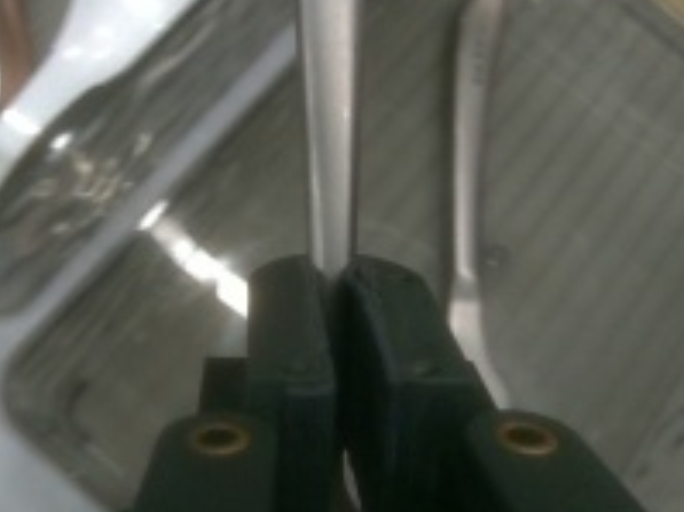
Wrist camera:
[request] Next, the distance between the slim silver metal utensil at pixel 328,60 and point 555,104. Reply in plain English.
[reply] The straight-line distance between the slim silver metal utensil at pixel 328,60 and point 555,104 is 204 mm.
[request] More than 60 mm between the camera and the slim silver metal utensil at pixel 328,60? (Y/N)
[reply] Y.
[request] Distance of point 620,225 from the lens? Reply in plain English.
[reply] Judging by eye, point 620,225 is 267 mm from the camera.
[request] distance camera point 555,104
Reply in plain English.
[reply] Seen from the camera, point 555,104 lies at a depth of 274 mm.
